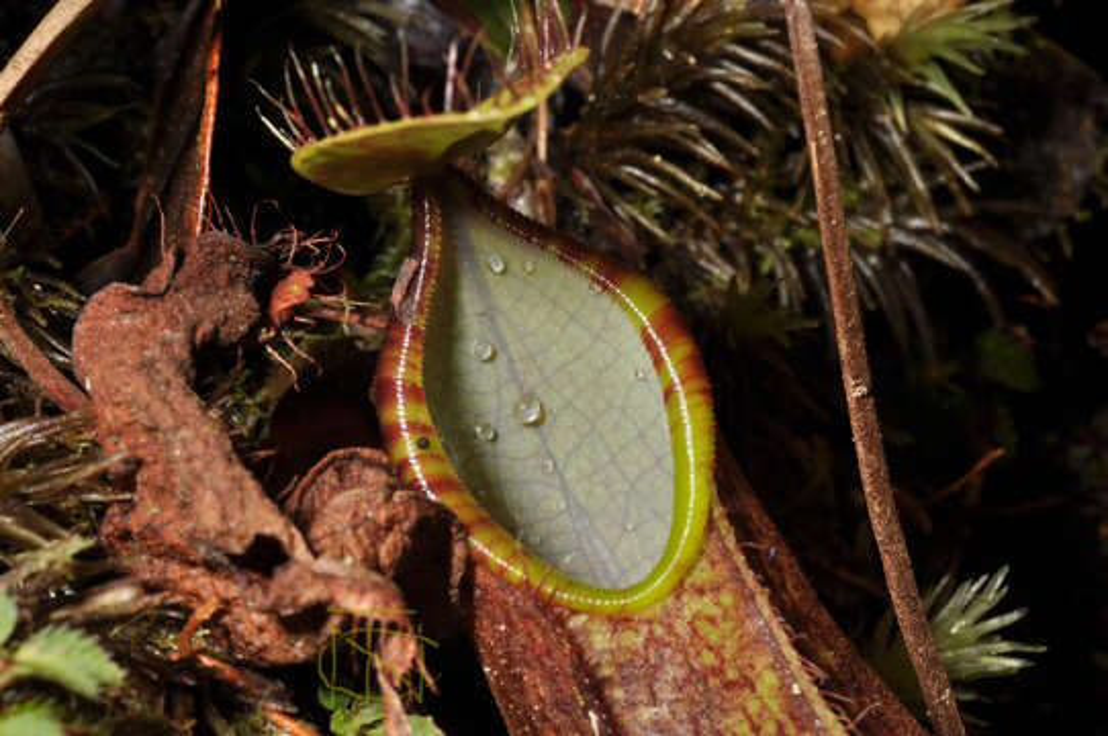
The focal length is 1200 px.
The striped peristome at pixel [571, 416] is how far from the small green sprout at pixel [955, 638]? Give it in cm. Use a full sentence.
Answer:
The segment joining the small green sprout at pixel [955, 638] and the striped peristome at pixel [571, 416] has a length of 4.5 cm.
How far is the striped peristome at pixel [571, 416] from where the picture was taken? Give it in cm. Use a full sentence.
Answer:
In this image, the depth of the striped peristome at pixel [571, 416] is roughly 10.4 cm.
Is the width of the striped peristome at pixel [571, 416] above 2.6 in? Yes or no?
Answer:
No
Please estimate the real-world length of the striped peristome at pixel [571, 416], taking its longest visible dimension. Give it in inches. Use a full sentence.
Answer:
The real-world length of the striped peristome at pixel [571, 416] comes to approximately 1.6 in.
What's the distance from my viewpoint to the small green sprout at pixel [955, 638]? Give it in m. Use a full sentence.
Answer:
Along the camera's viewing axis, the small green sprout at pixel [955, 638] is 0.116 m out.
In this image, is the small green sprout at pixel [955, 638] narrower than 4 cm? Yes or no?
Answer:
Yes
